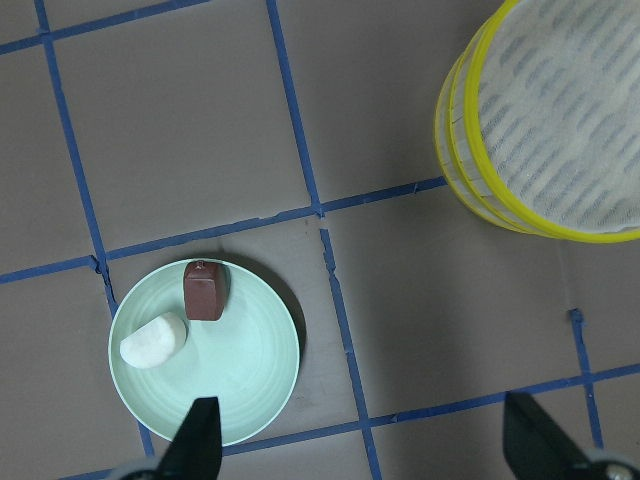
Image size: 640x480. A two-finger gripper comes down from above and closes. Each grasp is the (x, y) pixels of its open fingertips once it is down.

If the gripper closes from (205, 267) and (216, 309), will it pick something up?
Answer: No

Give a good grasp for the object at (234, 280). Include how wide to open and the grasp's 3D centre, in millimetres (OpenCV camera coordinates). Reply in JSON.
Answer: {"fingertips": [[229, 327], [251, 258]], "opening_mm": 76, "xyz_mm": [-86, 53, 482]}

